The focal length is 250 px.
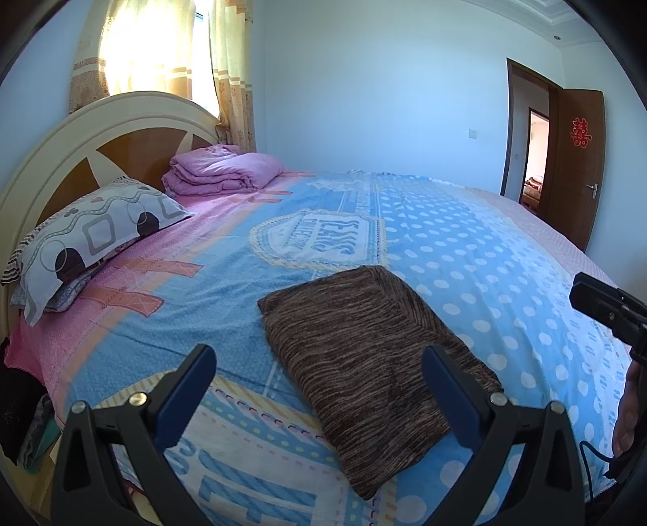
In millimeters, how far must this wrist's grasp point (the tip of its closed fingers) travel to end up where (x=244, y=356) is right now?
76

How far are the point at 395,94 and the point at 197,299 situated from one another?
2.356m

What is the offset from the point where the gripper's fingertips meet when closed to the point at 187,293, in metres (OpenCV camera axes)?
(-0.144, -0.015, 0.120)

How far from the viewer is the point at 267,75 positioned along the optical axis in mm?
1780

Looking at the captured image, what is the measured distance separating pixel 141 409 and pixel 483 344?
232 mm

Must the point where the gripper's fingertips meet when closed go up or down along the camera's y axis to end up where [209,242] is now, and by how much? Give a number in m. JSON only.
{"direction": "up", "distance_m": 0.089}

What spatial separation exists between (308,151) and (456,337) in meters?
2.346

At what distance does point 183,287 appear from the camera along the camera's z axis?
262 millimetres

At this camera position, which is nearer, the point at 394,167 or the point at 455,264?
the point at 455,264

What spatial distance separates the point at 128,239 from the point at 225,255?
0.794ft

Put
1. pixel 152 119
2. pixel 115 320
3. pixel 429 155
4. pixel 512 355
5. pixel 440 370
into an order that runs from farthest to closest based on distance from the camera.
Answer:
pixel 429 155
pixel 152 119
pixel 115 320
pixel 512 355
pixel 440 370

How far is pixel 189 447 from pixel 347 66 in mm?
2538

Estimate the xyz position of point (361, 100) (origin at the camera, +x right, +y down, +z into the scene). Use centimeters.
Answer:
(40.9, -158.3, 179.9)

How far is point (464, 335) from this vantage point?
7.30 inches

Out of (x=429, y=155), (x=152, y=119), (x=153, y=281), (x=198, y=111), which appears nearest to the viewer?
(x=153, y=281)

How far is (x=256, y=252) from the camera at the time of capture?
1.091 ft

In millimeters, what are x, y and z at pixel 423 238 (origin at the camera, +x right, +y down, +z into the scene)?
(171, -61, 366)

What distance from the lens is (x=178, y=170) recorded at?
0.906m

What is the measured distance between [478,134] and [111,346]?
269.6 centimetres

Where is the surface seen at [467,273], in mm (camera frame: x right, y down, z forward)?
(193, -3, 274)

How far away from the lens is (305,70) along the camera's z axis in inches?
67.57

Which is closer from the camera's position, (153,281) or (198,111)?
(153,281)

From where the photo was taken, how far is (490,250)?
0.337 m

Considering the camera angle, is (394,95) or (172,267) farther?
(394,95)

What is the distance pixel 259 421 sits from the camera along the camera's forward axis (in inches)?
5.16

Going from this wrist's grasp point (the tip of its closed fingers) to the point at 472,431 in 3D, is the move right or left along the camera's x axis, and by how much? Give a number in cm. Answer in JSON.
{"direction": "right", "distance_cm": 5.0}

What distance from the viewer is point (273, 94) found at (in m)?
1.892
